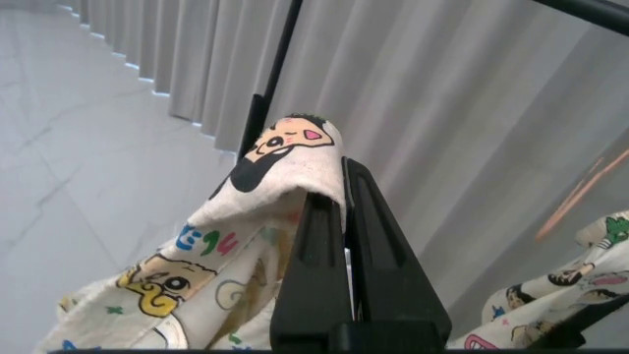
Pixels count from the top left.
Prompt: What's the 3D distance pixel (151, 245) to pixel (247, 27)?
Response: 101.9 centimeters

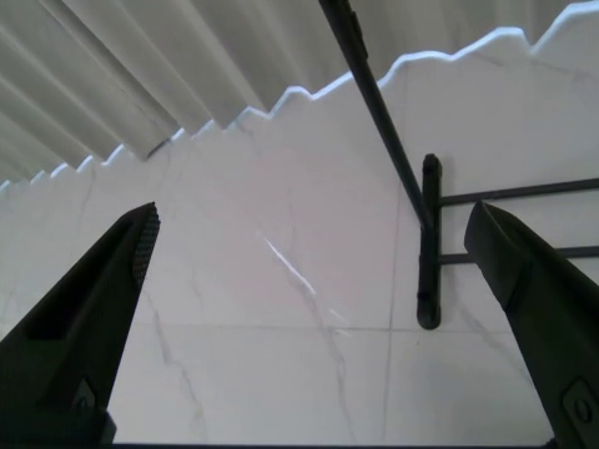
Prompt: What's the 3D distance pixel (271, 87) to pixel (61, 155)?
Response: 106.6 centimeters

